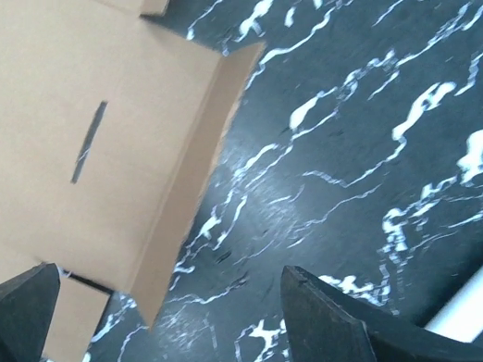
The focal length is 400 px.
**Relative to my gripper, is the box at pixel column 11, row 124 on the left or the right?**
left

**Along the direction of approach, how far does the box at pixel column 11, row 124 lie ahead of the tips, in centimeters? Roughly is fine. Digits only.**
15

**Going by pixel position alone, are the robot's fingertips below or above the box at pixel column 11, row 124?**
below

